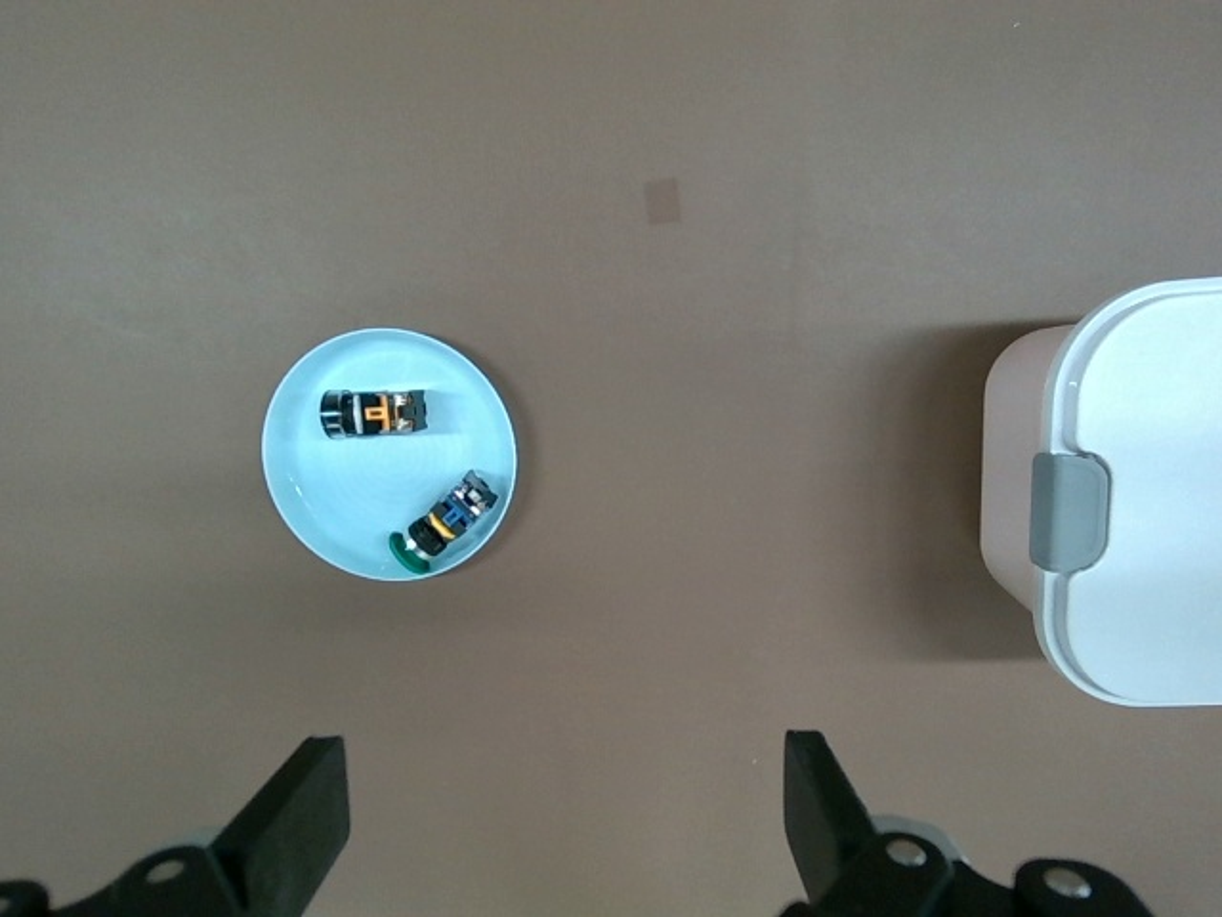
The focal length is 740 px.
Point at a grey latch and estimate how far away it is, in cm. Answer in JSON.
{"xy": [1072, 486], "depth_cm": 39.3}
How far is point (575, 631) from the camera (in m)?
0.572
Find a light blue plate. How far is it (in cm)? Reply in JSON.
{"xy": [340, 491], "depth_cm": 55.4}
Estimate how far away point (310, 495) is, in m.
0.554
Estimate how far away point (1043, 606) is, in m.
0.412
